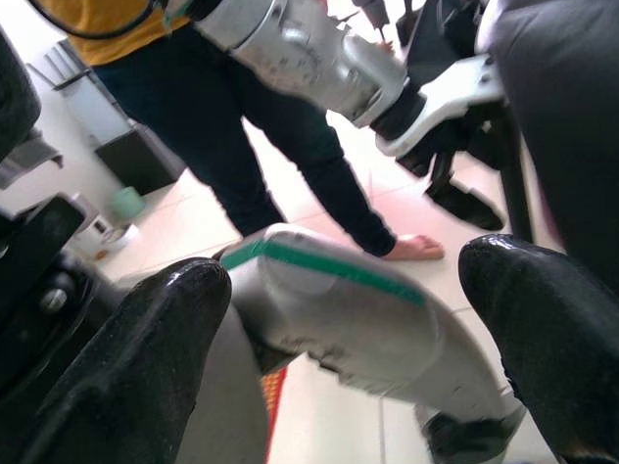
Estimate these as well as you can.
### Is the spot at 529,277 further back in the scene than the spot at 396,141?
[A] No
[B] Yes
[A]

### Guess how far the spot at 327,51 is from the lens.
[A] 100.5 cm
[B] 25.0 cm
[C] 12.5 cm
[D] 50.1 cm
[B]

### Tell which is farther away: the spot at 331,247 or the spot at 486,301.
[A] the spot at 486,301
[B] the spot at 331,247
[B]

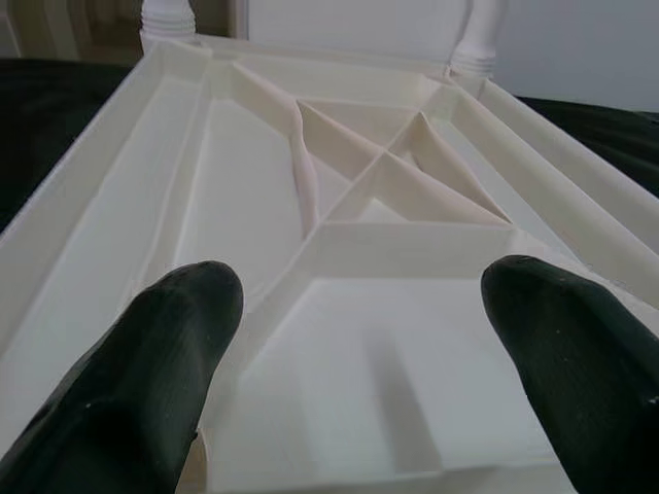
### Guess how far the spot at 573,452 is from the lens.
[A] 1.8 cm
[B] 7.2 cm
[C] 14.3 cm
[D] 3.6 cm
[B]

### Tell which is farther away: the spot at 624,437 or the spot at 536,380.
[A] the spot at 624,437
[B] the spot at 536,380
[B]

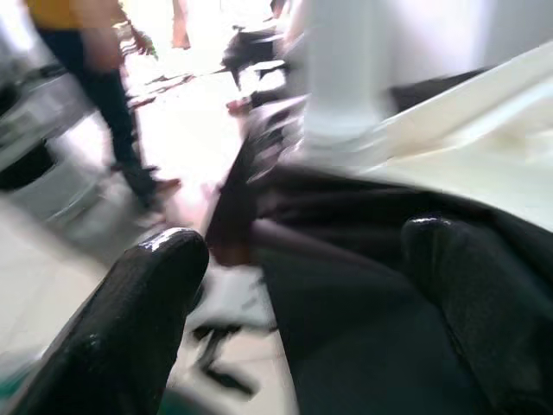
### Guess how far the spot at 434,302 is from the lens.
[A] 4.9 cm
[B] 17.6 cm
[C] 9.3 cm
[C]

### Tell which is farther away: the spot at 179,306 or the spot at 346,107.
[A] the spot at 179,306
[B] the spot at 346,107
[B]

